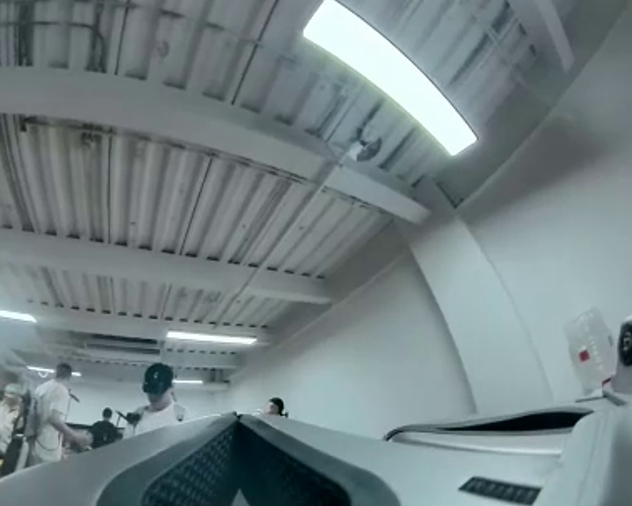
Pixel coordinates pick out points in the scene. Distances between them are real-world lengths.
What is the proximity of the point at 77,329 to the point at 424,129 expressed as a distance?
447.0 centimetres

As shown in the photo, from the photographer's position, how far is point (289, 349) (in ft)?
12.44

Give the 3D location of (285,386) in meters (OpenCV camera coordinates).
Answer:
(-0.389, 2.090, 3.622)

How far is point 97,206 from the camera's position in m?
1.57

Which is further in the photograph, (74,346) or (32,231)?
(74,346)

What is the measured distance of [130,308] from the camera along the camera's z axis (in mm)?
2854

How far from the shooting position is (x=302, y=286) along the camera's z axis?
3.11 meters

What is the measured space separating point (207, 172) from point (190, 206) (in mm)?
362

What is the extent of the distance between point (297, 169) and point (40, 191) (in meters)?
2.04

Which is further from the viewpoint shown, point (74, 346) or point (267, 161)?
point (74, 346)

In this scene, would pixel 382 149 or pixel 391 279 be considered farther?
pixel 391 279

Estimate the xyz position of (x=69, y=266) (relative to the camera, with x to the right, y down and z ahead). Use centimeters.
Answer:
(-218.4, 5.6, 156.6)

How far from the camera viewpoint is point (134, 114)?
0.98m

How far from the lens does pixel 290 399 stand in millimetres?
3438

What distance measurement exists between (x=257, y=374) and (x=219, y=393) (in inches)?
34.00

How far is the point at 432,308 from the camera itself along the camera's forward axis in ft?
7.69

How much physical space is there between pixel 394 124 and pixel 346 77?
550 mm

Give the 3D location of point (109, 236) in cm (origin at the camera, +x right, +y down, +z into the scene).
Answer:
(-188.7, -21.4, 183.4)

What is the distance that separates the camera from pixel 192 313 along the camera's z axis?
335.1 cm

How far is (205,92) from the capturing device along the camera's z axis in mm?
1327

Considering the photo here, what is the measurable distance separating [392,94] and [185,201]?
1619 mm
